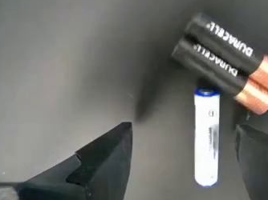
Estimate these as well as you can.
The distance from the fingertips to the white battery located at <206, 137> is 0.009 metres.
